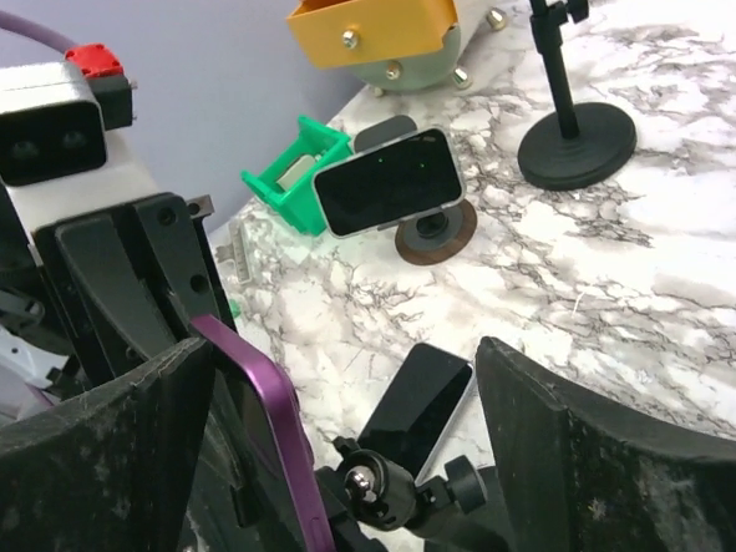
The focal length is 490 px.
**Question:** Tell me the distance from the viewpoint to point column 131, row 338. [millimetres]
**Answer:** It's about 187 mm away.

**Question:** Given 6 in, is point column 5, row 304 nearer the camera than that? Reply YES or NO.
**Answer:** NO

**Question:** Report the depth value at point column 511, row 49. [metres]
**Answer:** Close to 0.671 m.

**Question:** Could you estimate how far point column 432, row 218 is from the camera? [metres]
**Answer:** Its depth is about 0.529 m.

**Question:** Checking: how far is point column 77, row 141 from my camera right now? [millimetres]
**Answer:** 194 mm, roughly.

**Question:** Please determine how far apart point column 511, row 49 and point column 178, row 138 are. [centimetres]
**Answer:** Somewhere around 50.0 cm.

